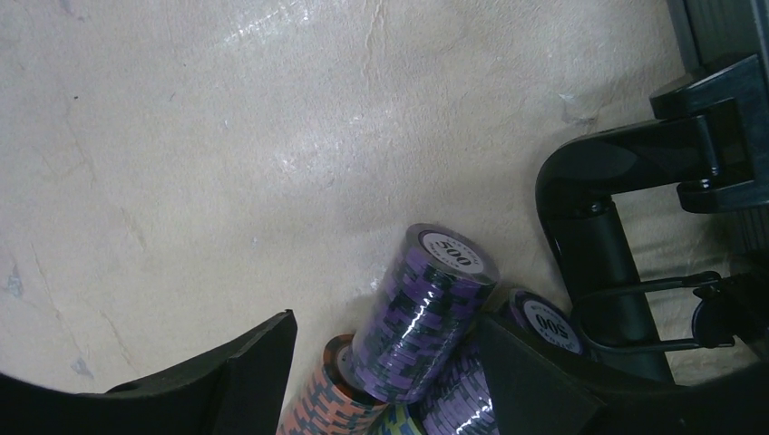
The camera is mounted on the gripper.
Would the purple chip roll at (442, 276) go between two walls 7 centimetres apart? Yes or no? yes
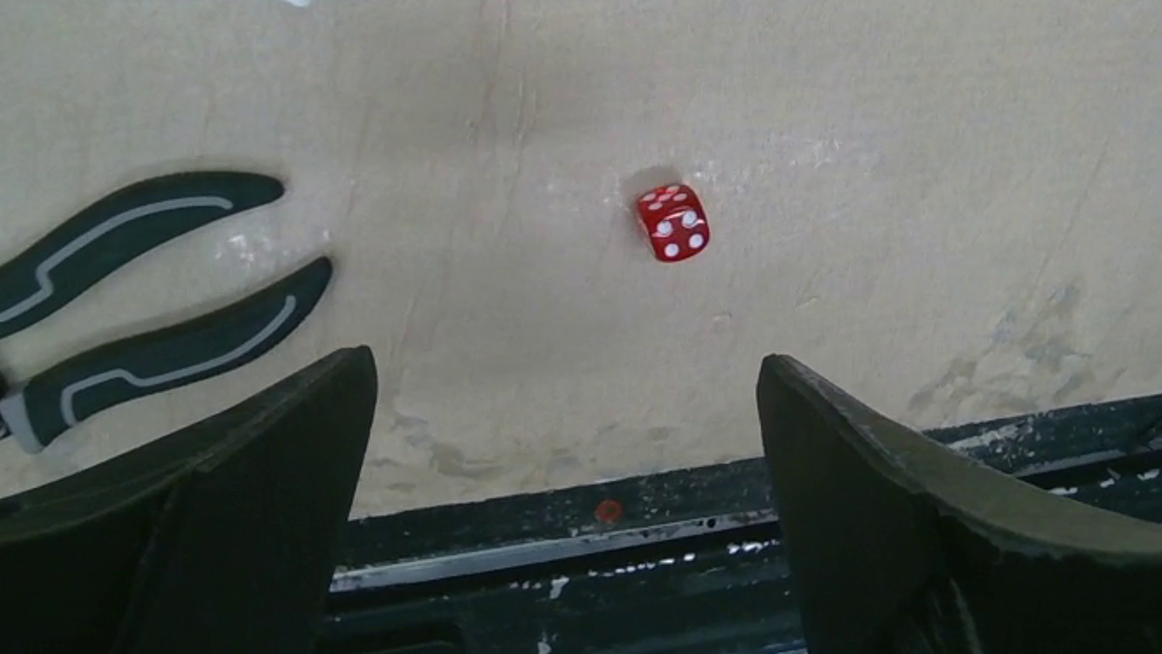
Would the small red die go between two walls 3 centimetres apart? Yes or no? yes
